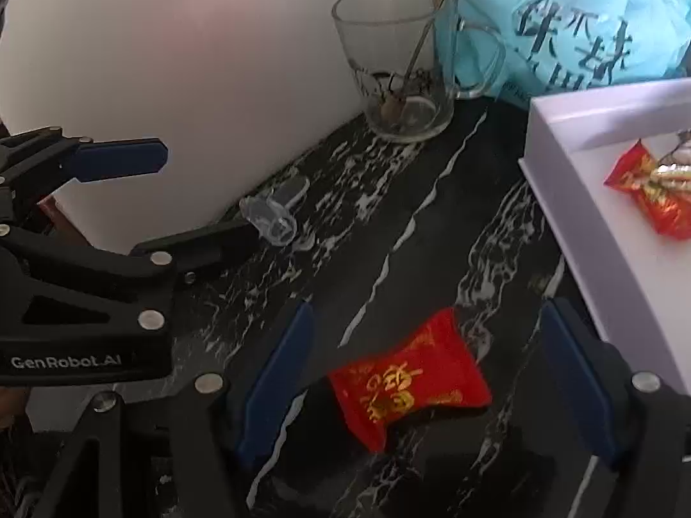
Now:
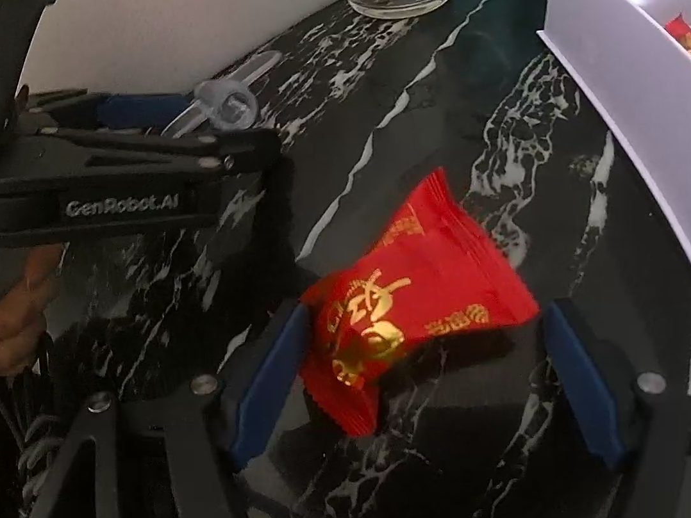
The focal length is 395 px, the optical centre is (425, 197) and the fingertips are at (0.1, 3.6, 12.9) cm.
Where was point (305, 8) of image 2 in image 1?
[332, 124]
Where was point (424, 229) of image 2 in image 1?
[435, 342]
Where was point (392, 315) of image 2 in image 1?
[410, 388]
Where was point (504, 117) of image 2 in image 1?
[484, 243]
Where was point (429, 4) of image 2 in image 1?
[433, 128]
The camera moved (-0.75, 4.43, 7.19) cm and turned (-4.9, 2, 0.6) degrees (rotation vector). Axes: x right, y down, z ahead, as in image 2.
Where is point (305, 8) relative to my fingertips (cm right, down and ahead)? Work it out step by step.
In image 1: (332, 124)
Lens distortion: too large to triangulate
Depth: about 24.5 cm
Right of the camera: about -8.4 cm
Down from the camera: about -13.3 cm
Offset = (right, down, depth) - fingertips = (-8.4, -13.3, 24.5) - (0.1, 3.6, 12.9) = (-8.5, -16.9, 11.6) cm
If I closed now, would that point be between the fingertips? no
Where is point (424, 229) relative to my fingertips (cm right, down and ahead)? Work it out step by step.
In image 1: (435, 342)
Lens distortion: too large to triangulate
Depth: about 11.4 cm
Right of the camera = (x - centre x) * depth / focal length = (424 - 425) * 11.4 / 395 = 0.0 cm
Down from the camera = (y - centre y) * depth / focal length = (229 - 197) * 11.4 / 395 = 0.9 cm
Offset = (right, down, depth) - fingertips = (0.0, 0.9, 11.4) - (0.1, 3.6, 12.9) = (-0.1, -2.7, -1.5) cm
If I closed now, would that point be between the fingertips? no
